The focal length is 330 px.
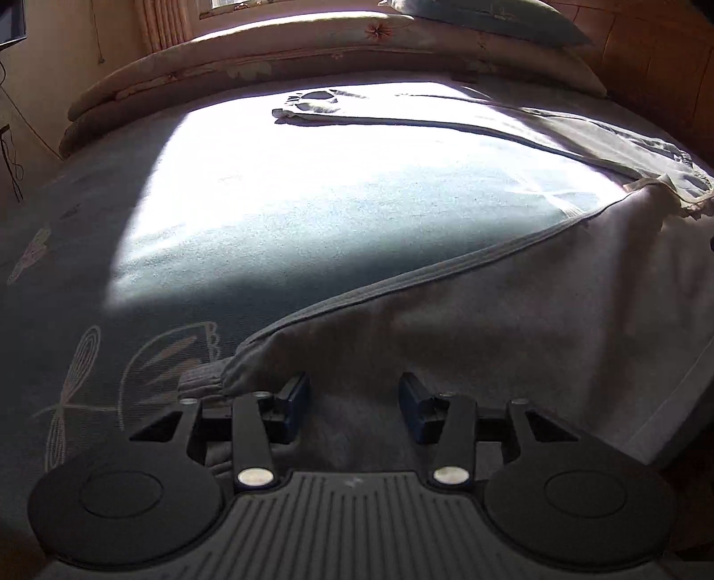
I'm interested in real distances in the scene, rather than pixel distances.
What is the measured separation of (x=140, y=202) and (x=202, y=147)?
0.148 metres

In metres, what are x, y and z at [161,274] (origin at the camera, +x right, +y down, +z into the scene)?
(-0.147, -0.020, 0.224)

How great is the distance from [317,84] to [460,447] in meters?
0.819

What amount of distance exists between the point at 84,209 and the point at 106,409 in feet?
1.114

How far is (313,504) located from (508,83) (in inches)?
41.72

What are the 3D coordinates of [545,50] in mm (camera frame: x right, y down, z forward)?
(644, -841, 734)

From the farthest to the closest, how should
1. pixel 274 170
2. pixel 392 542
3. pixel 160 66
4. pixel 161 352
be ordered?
pixel 160 66, pixel 274 170, pixel 161 352, pixel 392 542

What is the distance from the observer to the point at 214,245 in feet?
0.792

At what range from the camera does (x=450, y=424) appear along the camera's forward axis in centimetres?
8.4

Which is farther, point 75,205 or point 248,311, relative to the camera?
point 75,205

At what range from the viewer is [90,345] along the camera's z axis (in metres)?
0.182

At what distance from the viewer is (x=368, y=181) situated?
0.292m

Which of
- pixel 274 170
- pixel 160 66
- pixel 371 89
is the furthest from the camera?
pixel 160 66

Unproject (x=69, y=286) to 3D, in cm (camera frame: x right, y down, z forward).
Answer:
(-26.5, -1.4, 22.6)

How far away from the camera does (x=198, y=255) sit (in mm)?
235

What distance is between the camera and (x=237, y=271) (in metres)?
0.220

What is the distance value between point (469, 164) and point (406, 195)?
10.4 cm

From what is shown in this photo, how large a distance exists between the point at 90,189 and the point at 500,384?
0.576m

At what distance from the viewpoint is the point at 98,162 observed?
1.567 feet

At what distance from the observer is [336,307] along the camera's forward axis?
16.7cm

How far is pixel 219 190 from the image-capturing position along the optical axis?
0.303m

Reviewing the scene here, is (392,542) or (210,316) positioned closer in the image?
(392,542)

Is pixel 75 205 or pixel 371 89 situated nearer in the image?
pixel 75 205
